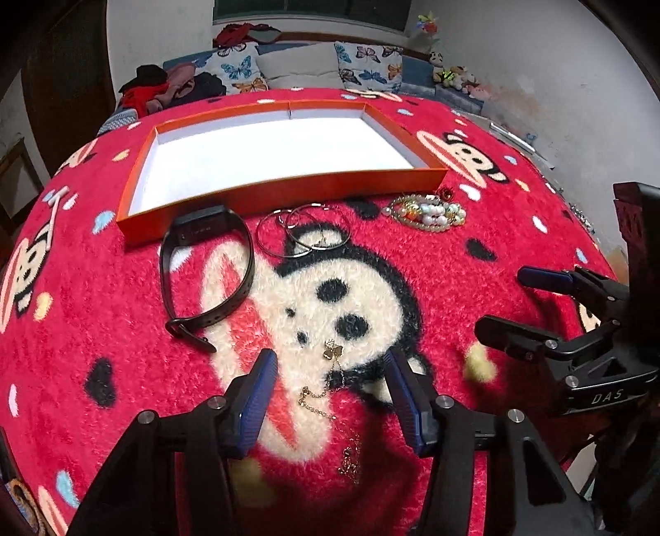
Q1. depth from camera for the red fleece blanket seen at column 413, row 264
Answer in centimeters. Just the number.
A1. 18.1

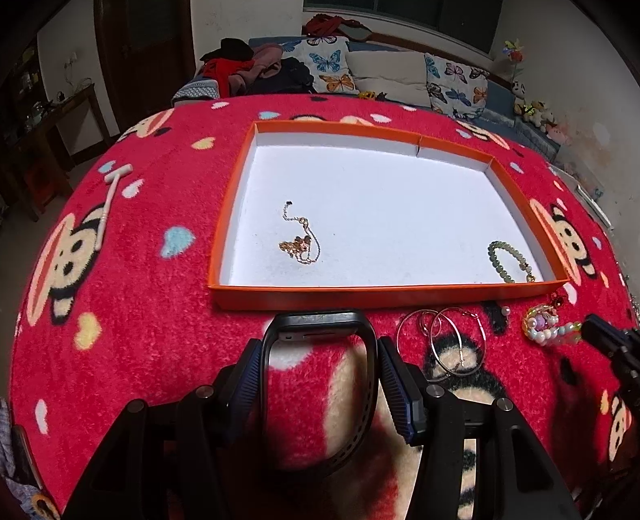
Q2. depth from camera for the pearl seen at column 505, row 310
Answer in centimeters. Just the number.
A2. 15.8

